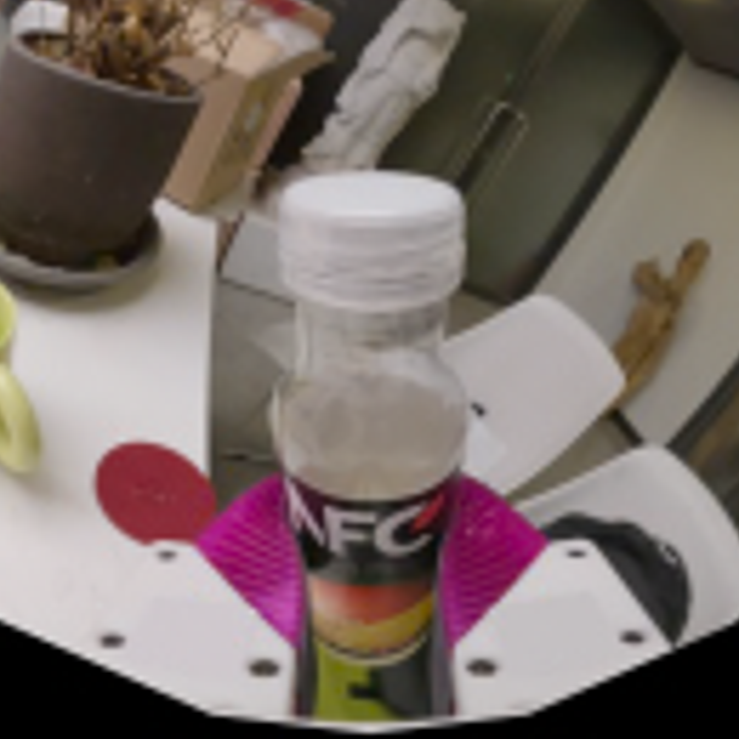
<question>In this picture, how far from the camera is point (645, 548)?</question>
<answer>approximately 62.5 cm</answer>
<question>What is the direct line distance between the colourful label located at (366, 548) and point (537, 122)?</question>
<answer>approximately 341.9 cm</answer>
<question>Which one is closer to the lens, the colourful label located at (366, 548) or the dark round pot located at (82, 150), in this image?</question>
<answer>the colourful label</answer>
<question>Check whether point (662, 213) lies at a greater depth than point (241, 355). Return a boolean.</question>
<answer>true</answer>
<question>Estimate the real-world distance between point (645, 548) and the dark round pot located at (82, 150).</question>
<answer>approximately 84.4 cm</answer>
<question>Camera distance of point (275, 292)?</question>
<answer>approximately 217.6 cm</answer>
